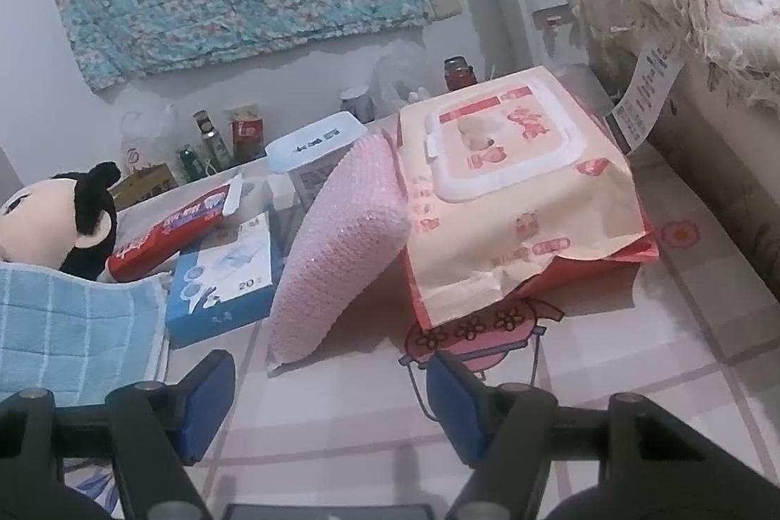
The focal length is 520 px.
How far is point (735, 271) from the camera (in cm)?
19.7
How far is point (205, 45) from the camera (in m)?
1.681
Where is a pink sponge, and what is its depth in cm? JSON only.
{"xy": [332, 259], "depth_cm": 22.7}
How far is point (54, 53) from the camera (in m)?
1.609
